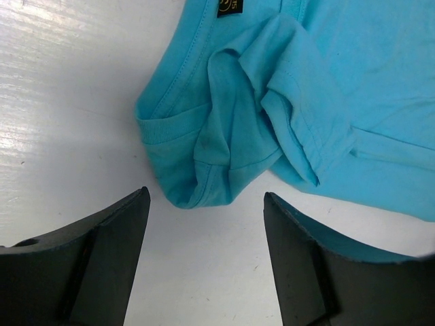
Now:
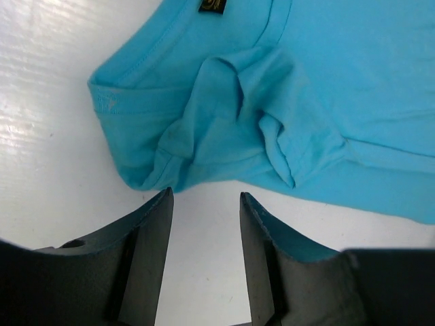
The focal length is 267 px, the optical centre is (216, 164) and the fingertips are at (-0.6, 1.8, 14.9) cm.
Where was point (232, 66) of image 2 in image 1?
[234, 53]
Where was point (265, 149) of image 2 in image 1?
[277, 138]
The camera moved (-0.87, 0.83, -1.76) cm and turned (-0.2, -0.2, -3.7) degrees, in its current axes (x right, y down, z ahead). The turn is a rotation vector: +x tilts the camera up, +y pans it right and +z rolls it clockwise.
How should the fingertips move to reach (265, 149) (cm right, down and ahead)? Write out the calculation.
Match in image 1: (277, 138)
Lens distortion: too large to triangulate
Estimated depth: about 23.2 cm
Right of the camera = (x - centre x) * depth / focal length = (265 - 216) * 23.2 / 267 = 4.3 cm
Down from the camera = (y - centre y) * depth / focal length = (149 - 164) * 23.2 / 267 = -1.3 cm
Offset = (right, down, depth) - fingertips = (4.3, -1.3, 23.2) - (-0.6, 1.8, 14.9) = (4.9, -3.1, 8.3) cm
Between the fingers? no
